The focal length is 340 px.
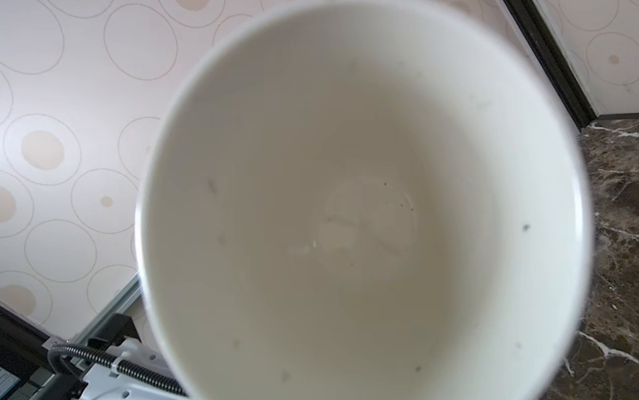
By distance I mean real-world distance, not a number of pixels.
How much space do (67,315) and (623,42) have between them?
3.462ft

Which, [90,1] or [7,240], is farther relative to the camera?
[7,240]

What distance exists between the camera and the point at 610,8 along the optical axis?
0.517 meters

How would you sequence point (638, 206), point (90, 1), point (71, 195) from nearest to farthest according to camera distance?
point (638, 206) < point (90, 1) < point (71, 195)

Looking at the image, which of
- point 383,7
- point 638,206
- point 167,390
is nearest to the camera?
point 383,7

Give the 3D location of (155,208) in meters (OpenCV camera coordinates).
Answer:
(-0.029, 0.002, 0.066)

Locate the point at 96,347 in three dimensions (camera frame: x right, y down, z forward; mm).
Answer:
(-205, 129, 342)

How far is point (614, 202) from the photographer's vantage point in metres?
0.477

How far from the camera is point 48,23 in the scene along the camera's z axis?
1.898 feet

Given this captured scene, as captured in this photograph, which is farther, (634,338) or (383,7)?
(634,338)

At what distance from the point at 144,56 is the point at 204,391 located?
645 mm

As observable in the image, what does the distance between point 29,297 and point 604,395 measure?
0.856 meters

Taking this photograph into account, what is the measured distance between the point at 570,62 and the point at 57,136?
3.057 feet

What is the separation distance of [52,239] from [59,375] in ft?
1.251

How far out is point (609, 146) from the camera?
0.562m

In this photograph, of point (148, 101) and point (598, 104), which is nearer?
point (148, 101)

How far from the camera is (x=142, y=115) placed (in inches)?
24.15

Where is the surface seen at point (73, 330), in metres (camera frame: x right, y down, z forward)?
(-0.431, 0.220, 0.660)

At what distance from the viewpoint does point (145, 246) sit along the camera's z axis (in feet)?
0.210

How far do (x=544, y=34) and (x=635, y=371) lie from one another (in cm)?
58.2

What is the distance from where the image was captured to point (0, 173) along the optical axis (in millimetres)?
605

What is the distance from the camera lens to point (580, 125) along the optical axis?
27.08 inches

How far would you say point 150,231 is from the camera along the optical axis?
65mm
